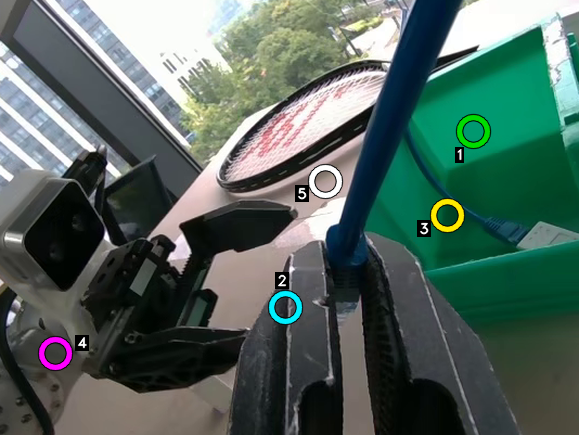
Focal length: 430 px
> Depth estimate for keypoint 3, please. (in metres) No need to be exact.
0.27 m.
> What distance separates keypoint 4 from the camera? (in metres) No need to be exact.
0.26 m.
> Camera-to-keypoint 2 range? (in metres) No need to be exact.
0.07 m.
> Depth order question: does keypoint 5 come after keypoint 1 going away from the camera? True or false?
True.
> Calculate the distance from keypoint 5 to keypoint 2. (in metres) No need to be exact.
0.39 m.
